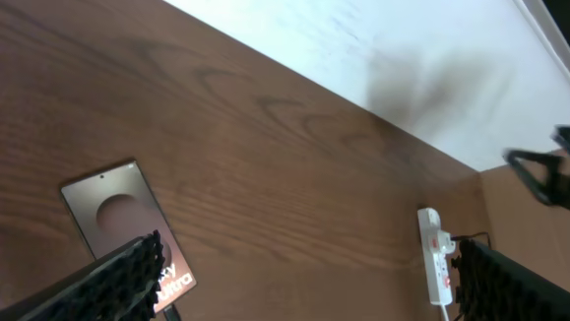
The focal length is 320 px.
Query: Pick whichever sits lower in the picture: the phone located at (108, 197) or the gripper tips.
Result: In the picture, the gripper tips appear lower than the phone located at (108, 197).
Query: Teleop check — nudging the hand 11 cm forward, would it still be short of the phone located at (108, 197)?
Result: Yes.
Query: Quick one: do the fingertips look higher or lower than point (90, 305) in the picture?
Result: The fingertips are higher in the picture.
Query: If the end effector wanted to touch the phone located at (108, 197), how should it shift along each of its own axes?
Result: It's 22.5 cm left, 13.0 cm down and 21.1 cm forward in the gripper's frame.
